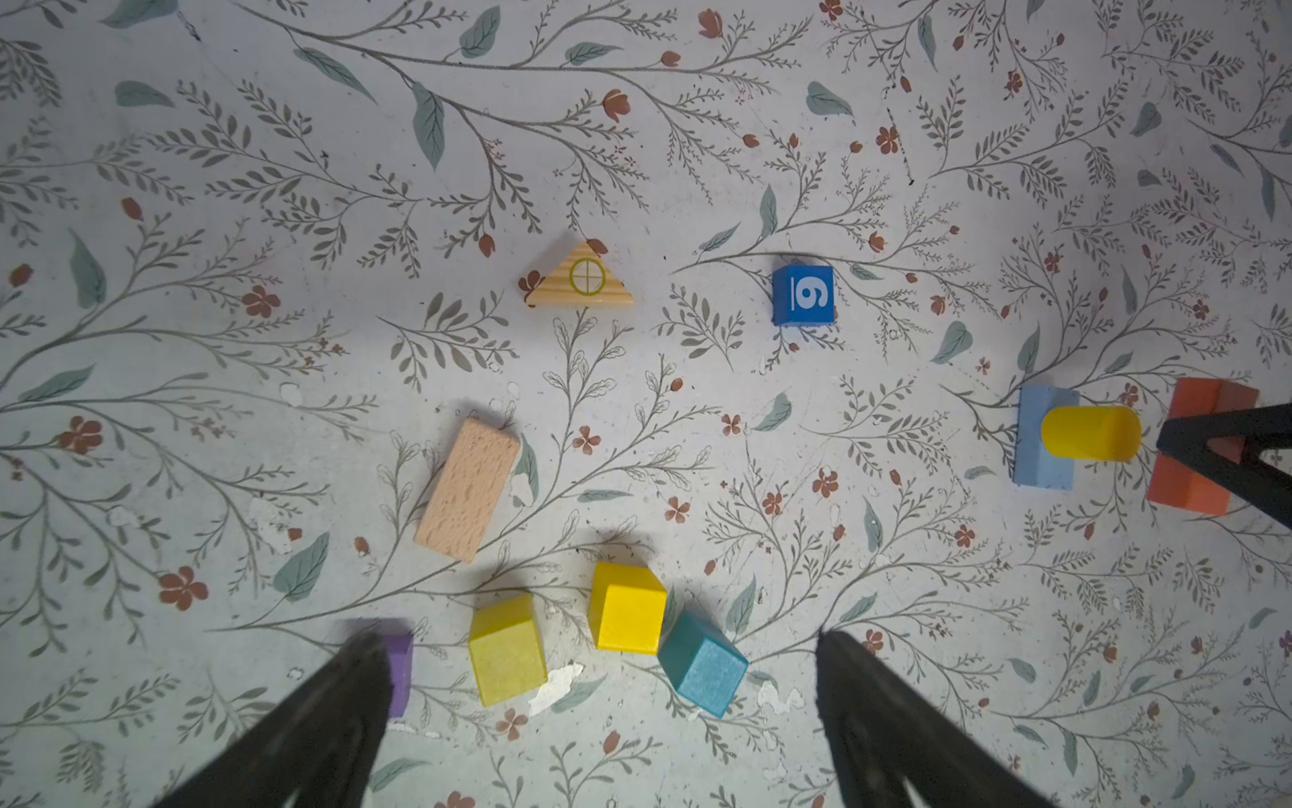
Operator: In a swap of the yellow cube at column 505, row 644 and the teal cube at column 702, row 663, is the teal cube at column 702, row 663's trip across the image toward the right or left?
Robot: left
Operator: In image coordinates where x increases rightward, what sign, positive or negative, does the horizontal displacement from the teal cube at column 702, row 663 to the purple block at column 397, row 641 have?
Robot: negative
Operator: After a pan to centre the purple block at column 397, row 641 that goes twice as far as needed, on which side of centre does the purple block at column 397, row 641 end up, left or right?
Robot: right
